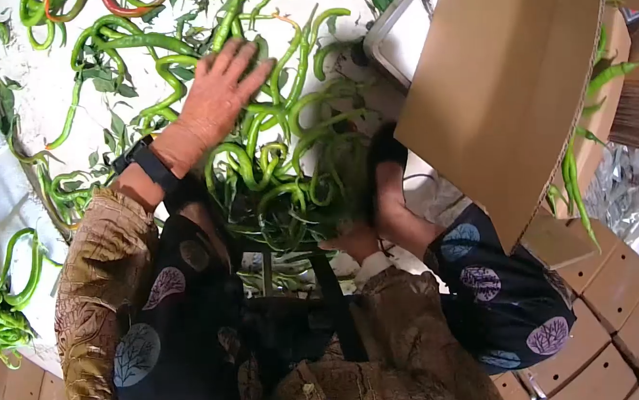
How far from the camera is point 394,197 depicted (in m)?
0.56

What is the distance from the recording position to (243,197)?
1.860ft

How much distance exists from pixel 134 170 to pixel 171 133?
0.07m

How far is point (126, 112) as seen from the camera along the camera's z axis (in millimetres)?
415

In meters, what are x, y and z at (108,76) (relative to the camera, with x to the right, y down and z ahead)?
(-0.358, -0.194, 0.372)

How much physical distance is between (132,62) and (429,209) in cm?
71.3

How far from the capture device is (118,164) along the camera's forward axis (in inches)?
12.41

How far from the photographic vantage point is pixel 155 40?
0.35 m

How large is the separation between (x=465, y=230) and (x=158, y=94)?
0.55 meters

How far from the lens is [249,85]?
37.6cm

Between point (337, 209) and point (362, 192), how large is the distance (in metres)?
0.06

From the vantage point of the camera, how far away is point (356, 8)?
42.3cm

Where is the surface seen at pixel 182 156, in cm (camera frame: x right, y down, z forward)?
(-16.1, -4.7, 31.8)

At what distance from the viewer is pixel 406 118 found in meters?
0.43

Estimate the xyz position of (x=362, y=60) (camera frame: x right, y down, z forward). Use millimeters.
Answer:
(78, -242, 476)

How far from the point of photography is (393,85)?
20.80 inches
